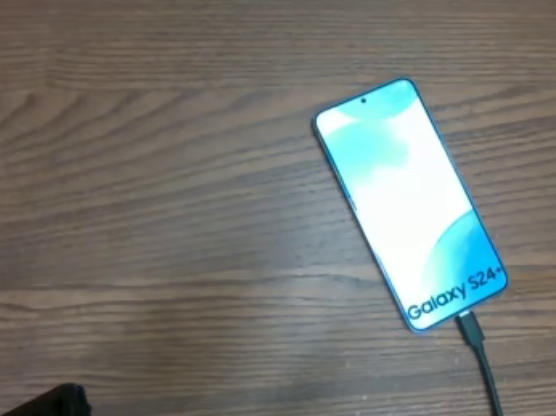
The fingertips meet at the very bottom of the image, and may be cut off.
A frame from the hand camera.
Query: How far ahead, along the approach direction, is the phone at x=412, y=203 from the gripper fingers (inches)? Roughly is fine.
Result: 10 in along the approach axis.
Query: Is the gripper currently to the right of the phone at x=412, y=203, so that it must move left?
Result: nope
